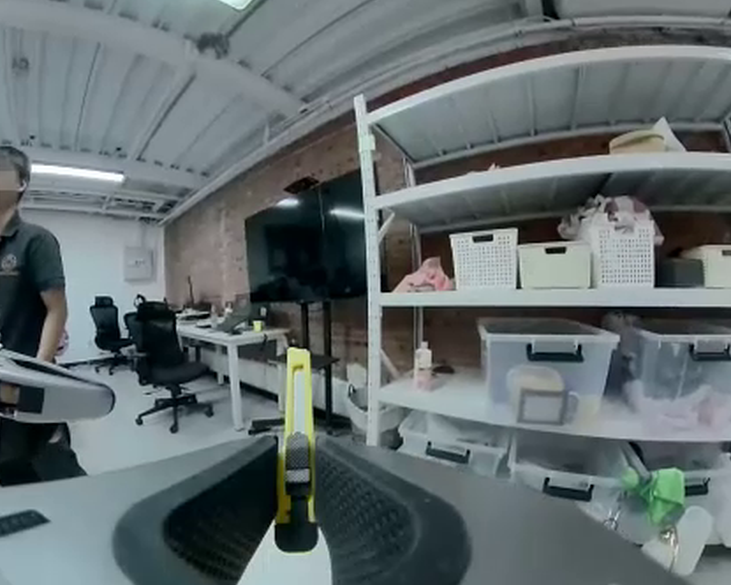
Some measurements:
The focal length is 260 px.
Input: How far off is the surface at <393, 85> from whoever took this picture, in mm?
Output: 1798 millimeters.
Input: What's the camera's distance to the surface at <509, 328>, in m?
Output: 1.139 meters.
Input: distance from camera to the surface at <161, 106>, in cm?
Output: 177.8 centimeters.
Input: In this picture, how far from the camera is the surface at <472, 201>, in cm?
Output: 119.7 centimeters.
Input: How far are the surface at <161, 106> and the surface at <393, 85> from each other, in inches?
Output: 81.9 inches.
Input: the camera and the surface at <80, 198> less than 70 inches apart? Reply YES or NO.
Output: NO.
